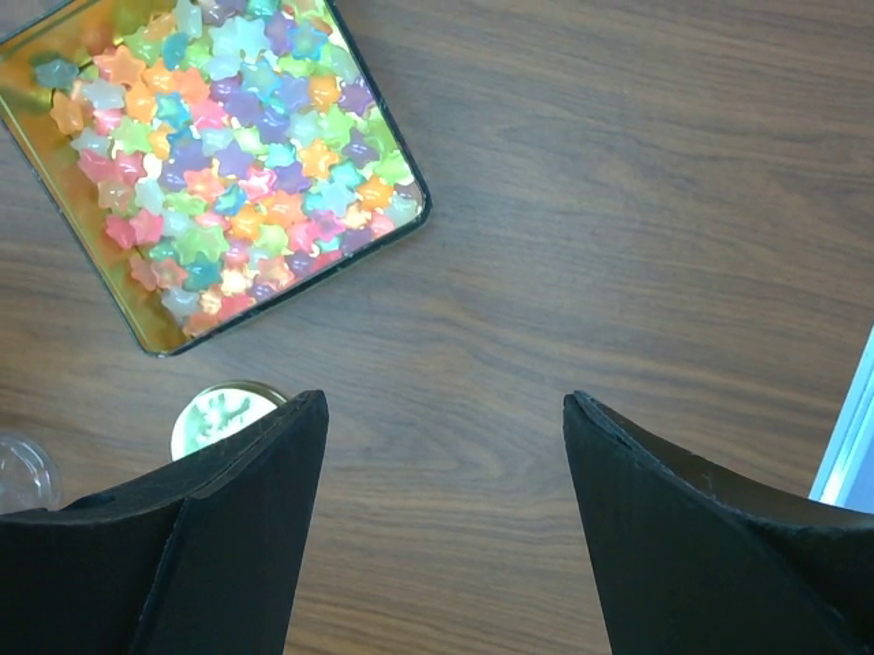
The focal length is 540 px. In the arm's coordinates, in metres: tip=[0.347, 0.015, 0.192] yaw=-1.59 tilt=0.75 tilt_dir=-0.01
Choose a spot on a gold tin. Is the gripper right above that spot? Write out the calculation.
Gold tin: pixel (219, 150)
Going straight down, the gripper lands at: (449, 327)
Gap right in the image ≈ -0.129 m
Gap up in the image ≈ 0.103 m
Image right, in the arm's axes = (cos(yaw), sin(yaw)) = (cos(-1.59), sin(-1.59)) = (-0.019, -1.000)
Image up, in the arm's axes = (-sin(yaw), cos(yaw)) = (1.000, -0.019)
Move = gap right × image right + gap up × image up = -0.129 × (-0.019, -1.000) + 0.103 × (1.000, -0.019) = (0.105, 0.127) m
New position = tip + move = (0.347, 0.015) + (0.105, 0.127) = (0.452, 0.142) m
Distance to move = √(0.105² + 0.127²) = 0.165 m
Lined up (within 0.02 m)? 0.165 ≥ 0.02, so no
